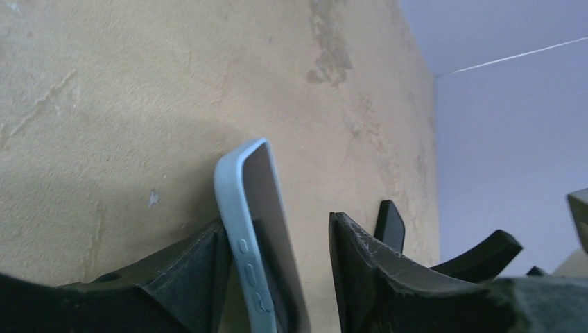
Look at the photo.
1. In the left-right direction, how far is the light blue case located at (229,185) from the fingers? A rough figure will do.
I'd say 0.02 m to the left.
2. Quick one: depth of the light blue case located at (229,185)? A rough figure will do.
It's roughly 0.12 m from the lens.
